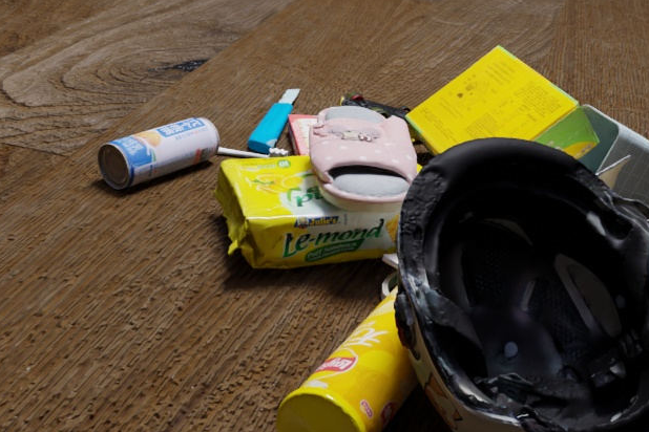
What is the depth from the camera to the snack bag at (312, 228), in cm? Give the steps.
Edges: (225, 220), (398, 212)
Real size parallel to the image plane ≈ 18.0 cm
Apparent size = √((398 − 225)² + (220 − 212)²) = 173 px
Focal length ≈ 960 px
Distance from the camera = focal length × real size ÷ apparent size = 960 × 18.0 ÷ 173 = 99.9 cm
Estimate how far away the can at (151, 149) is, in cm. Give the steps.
Edges: (99, 170), (217, 131)
Real size parallel to the image plane ≈ 14.2 cm
Apparent size = √((217 − 99)² + (170 − 131)²) = 124 px
Distance from the camera = focal length × real size ÷ apparent size = 960 × 14.2 ÷ 124 = 109.9 cm
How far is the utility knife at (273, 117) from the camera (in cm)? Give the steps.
Edges: (289, 88), (256, 152)
Real size parallel to the image plane ≈ 9.6 cm
Apparent size = √((289 − 256)² + (152 − 88)²) = 72 px
Distance from the camera = focal length × real size ÷ apparent size = 960 × 9.6 ÷ 72 = 128.0 cm
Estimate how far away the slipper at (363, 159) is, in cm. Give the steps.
Edges: (309, 157), (417, 157)
Real size parallel to the image plane ≈ 11.3 cm
Apparent size = 417 − 309 = 108 px
Distance from the camera = focal length × real size ÷ apparent size = 960 × 11.3 ÷ 108 = 100.4 cm
